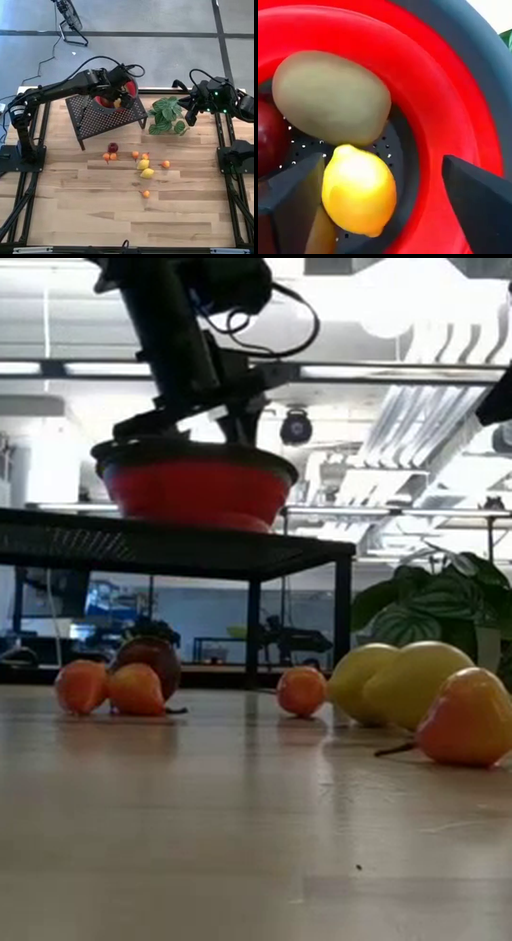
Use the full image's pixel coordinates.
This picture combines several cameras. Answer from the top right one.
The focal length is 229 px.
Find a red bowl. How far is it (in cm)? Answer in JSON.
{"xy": [432, 106], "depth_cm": 12.9}
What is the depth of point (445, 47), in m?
0.11
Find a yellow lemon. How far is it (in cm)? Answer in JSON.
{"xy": [358, 190], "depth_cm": 11.5}
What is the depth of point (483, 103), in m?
0.11
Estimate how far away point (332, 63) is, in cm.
12.1
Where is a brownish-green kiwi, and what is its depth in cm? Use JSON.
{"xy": [331, 97], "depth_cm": 11.8}
